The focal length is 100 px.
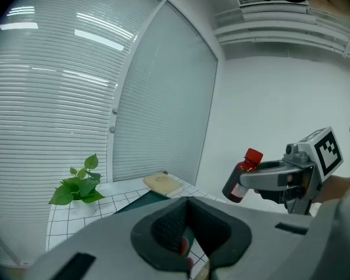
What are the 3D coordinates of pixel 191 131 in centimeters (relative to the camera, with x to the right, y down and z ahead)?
(18.6, -9.2, 107.5)

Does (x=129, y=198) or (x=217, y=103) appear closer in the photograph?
(x=129, y=198)

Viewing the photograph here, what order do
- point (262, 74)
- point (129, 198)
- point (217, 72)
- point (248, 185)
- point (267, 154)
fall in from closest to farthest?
point (248, 185) < point (129, 198) < point (267, 154) < point (262, 74) < point (217, 72)

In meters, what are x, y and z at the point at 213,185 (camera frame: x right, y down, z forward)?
(0.505, 0.602, 1.159)

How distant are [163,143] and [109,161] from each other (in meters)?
0.430

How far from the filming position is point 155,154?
786mm

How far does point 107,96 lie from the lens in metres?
0.489

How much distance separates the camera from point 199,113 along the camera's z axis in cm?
111.7

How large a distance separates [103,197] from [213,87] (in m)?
1.560

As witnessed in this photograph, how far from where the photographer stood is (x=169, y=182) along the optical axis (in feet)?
1.906

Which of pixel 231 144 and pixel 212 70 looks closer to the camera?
pixel 231 144

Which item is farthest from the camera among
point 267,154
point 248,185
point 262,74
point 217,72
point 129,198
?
point 217,72

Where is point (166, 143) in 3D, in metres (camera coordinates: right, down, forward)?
(-0.073, 0.025, 0.850)

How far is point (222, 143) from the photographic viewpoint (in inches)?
44.66

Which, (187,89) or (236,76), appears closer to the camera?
(187,89)

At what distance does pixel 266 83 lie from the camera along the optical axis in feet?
2.786

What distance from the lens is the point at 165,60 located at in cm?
69.0

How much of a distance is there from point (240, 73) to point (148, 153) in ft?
4.952

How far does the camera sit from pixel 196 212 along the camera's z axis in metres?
0.077

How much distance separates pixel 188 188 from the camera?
24.12 inches

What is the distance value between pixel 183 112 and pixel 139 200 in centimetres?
80.0

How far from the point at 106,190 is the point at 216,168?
1157 mm

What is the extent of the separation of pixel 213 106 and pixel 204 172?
3.026 ft
